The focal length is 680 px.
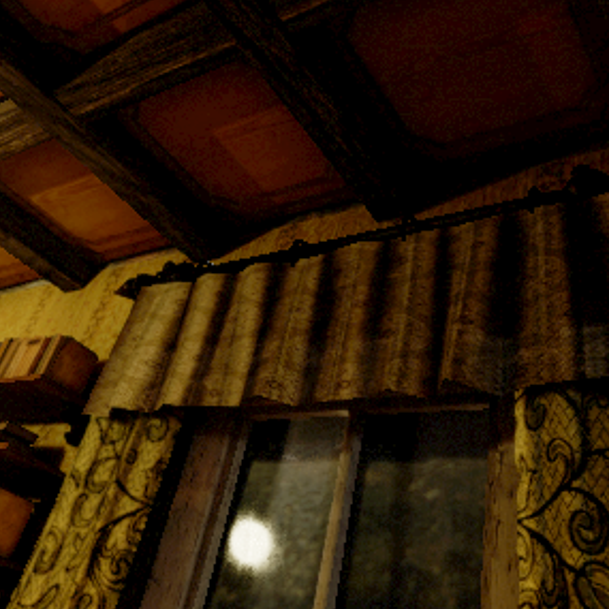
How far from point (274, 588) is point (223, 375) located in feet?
1.84

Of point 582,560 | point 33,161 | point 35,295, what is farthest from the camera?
point 35,295

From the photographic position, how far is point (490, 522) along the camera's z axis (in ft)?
5.22

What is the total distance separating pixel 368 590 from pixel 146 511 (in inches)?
25.7

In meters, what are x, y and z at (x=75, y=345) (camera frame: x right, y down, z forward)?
(-0.84, 0.13, 2.54)

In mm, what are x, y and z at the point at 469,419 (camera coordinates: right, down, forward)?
(416, 281, 1793)

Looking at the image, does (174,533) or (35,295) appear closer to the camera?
(174,533)

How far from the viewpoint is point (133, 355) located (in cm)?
221

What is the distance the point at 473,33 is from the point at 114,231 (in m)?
1.78

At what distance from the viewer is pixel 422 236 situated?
1839 millimetres

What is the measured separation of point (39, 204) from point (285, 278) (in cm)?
137

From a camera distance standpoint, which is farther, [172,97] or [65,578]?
[172,97]

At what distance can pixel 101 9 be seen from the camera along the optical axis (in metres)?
1.90

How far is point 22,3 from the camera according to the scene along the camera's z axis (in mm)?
1939

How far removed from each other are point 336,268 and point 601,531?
95cm

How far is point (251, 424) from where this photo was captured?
2197 mm

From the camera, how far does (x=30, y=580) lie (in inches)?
79.5

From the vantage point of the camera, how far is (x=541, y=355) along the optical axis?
4.79 ft

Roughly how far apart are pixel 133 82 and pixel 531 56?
113 centimetres

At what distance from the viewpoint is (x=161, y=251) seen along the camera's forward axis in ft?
9.68

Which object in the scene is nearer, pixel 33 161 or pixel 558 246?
pixel 558 246

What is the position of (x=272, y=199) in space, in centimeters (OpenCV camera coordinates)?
(-12, -40, 250)

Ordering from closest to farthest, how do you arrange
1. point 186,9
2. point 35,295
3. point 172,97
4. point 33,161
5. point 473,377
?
point 473,377, point 186,9, point 172,97, point 33,161, point 35,295
